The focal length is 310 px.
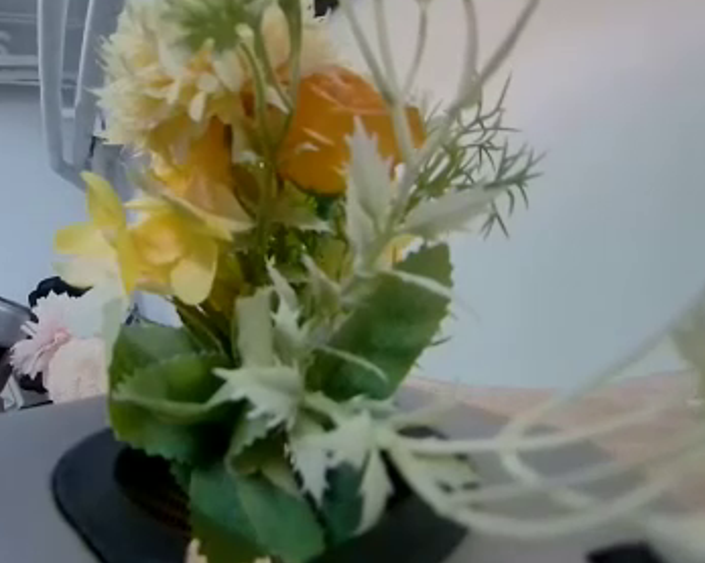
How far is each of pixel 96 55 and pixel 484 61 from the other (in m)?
1.487

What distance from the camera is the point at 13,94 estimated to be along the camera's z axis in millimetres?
1187

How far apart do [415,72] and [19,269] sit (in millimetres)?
2655

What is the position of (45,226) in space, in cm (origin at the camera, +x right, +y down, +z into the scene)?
(-227.8, -32.3, 154.2)

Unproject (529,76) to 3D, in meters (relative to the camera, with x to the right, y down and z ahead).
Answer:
(0.423, -0.424, 0.583)

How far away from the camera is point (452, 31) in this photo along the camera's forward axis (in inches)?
25.06

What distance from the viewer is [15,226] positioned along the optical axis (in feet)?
4.373

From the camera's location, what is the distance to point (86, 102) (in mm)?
1051

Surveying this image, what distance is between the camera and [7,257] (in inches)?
50.70

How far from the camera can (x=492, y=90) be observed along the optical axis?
63.3cm

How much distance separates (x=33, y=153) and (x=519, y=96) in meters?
3.014

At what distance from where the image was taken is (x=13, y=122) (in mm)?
1229

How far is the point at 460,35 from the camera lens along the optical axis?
63.0 cm

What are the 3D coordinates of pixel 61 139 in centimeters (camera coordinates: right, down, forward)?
(-193.4, -92.0, 131.2)

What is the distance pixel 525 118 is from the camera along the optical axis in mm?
622
